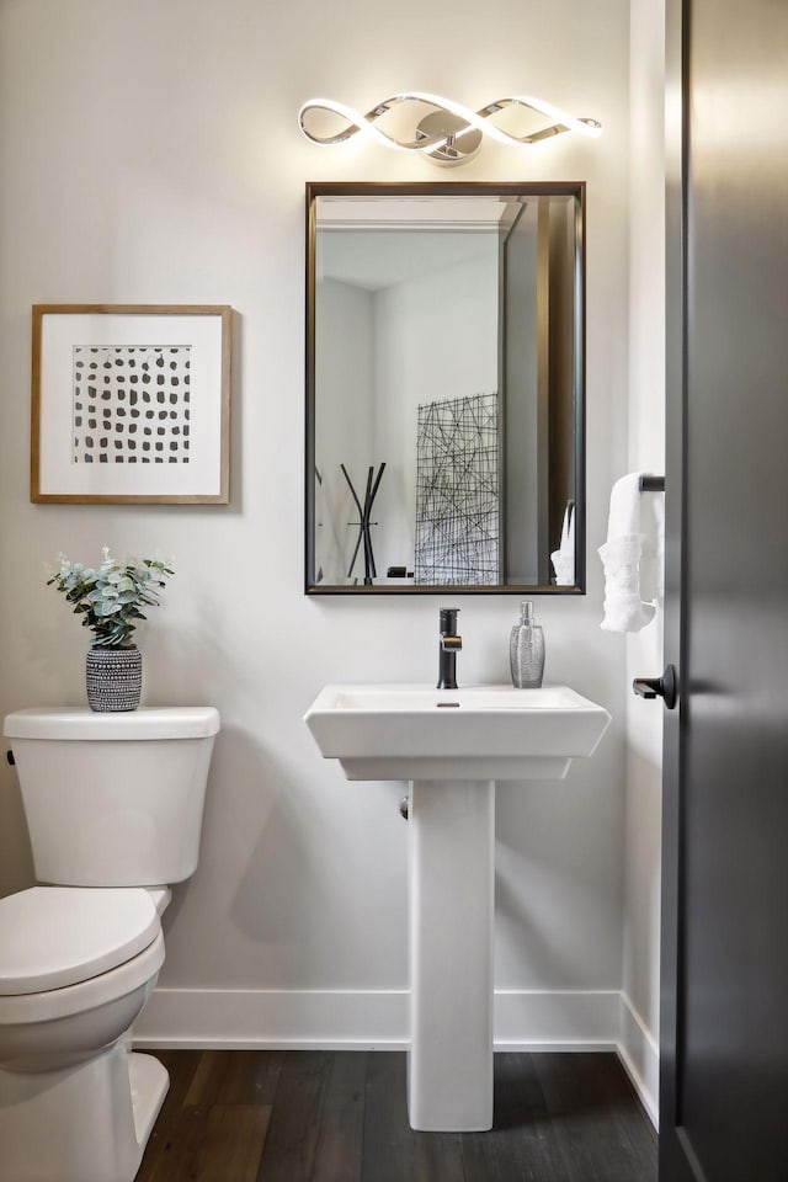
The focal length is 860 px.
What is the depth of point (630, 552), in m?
1.647
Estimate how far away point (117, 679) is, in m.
1.891
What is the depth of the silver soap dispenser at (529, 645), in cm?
193.0
